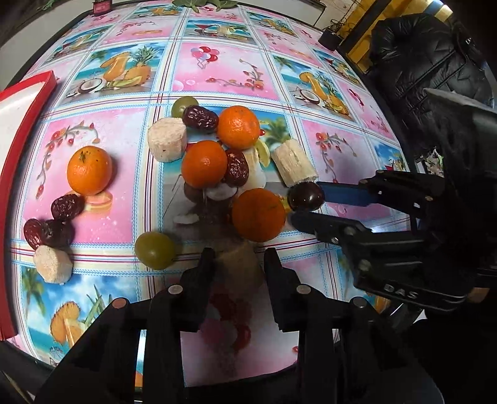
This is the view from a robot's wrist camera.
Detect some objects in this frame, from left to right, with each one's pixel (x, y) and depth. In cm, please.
- green grape: [155, 250], 10.2 cm
- green grape: [178, 107], 14.0 cm
- dried red date: [198, 117], 12.5 cm
- dried red date: [236, 174], 13.8 cm

